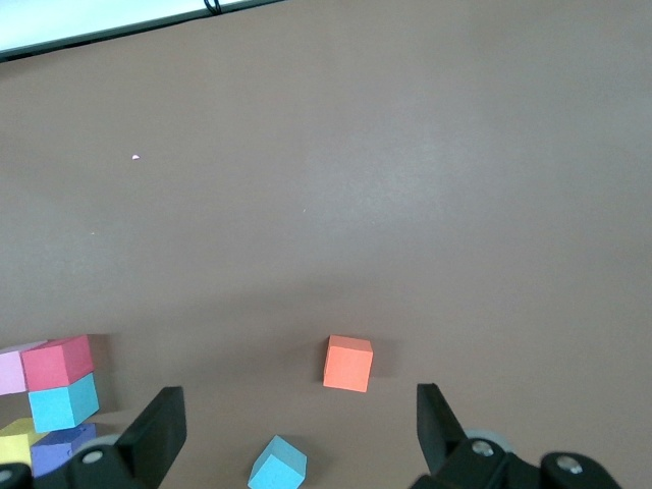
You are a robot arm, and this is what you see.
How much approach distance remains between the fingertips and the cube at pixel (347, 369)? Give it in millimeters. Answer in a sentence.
Depth-wise, along the approach, the cube at pixel (347, 369) lies in front of the fingers by 375 mm.
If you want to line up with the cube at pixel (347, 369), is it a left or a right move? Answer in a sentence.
To center on the cube at pixel (347, 369), the arm must translate right.
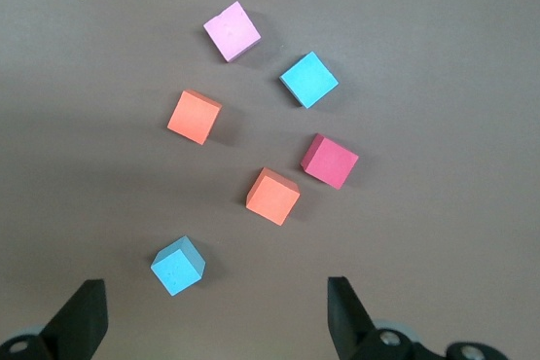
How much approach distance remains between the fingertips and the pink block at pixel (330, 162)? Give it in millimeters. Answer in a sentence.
Depth-wise, along the approach, the pink block at pixel (330, 162) lies in front of the fingers by 395 mm.
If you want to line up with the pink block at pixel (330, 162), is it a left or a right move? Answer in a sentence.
To center on the pink block at pixel (330, 162), the arm must translate right.
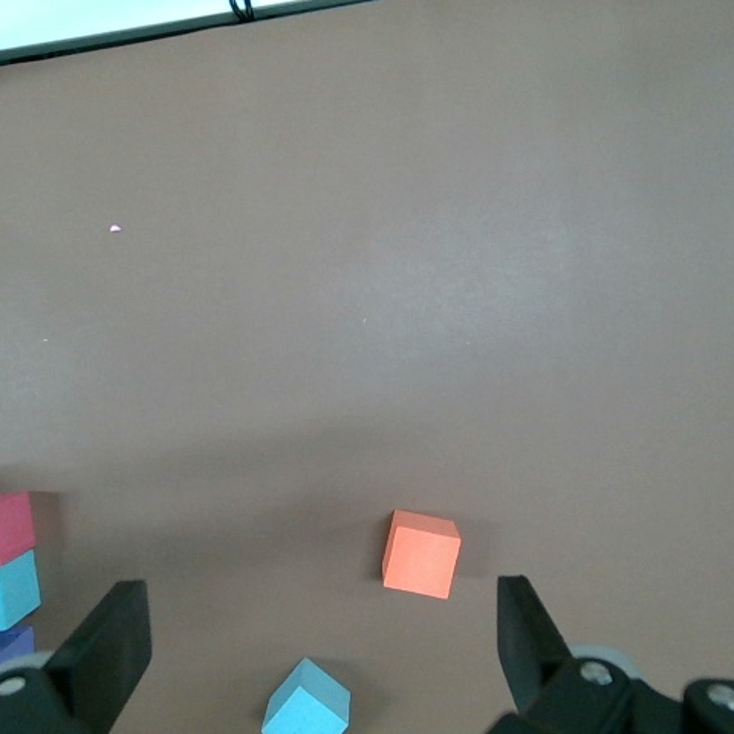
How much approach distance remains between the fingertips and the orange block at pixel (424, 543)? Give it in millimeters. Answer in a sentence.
Depth-wise, along the approach, the orange block at pixel (424, 543) lies in front of the fingers by 372 mm.
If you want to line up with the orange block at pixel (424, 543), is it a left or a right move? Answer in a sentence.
To center on the orange block at pixel (424, 543), the arm must translate right.
